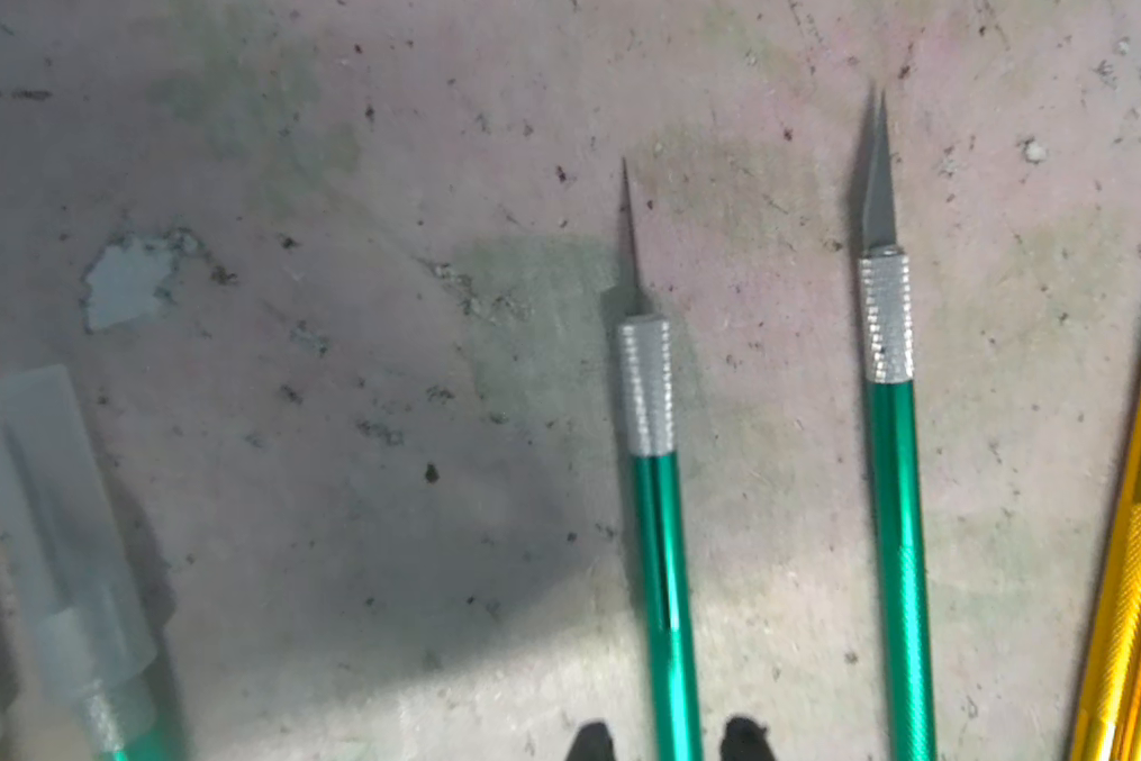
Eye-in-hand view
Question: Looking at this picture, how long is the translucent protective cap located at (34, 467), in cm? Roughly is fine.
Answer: 4 cm

